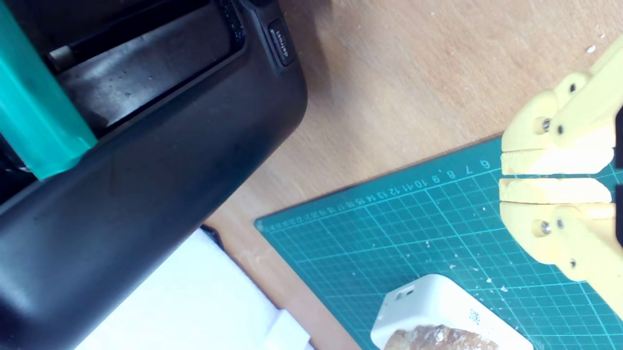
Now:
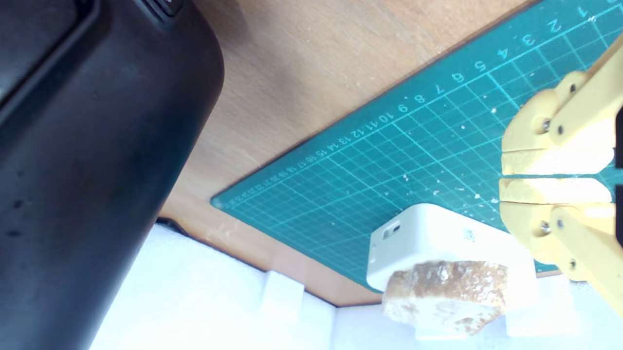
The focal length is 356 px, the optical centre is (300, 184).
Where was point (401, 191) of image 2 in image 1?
[421, 257]
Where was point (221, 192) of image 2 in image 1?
[266, 216]
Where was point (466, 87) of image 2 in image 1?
[490, 174]
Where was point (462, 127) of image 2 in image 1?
[483, 209]
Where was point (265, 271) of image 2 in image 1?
[279, 308]
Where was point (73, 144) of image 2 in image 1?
[204, 121]
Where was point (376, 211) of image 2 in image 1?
[396, 271]
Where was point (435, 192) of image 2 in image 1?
[451, 266]
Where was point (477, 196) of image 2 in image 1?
[489, 280]
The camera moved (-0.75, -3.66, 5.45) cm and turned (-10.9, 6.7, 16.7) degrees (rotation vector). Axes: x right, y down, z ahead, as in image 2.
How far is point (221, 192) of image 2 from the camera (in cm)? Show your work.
Match in image 1: (266, 216)
Lens distortion: small
Corrected for the turn = (266, 216) rotated by (10.9, -6.7, -16.7) degrees = (225, 164)
Parallax in y = 164 - 192 = -28 px
Pixels from centre = 164 - 184 = -20 px
Depth = (focal length · move down - pixels from centre · move ahead) / parallax = (356 · (-3.66) - (-20) · 5.45) / (-28) = (-1302.96 - (-109)) / (-28) = -1193.96 / (-28) = 42.6 cm
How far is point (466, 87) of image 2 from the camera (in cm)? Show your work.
Match in image 1: (490, 174)
Lens distortion: small
Corrected for the turn = (490, 174) rotated by (10.9, -6.7, -16.7) degrees = (426, 60)
Parallax in x = 426 - 466 = -40 px
Pixels from centre = 426 - 300 = 126 px
Depth = (focal length · move right - pixels from centre · move ahead) / parallax = (356 · (-0.75) - 126 · 5.45) / (-40) = (-267 - 686.7) / (-40) = -953.7 / (-40) = 23.8 cm
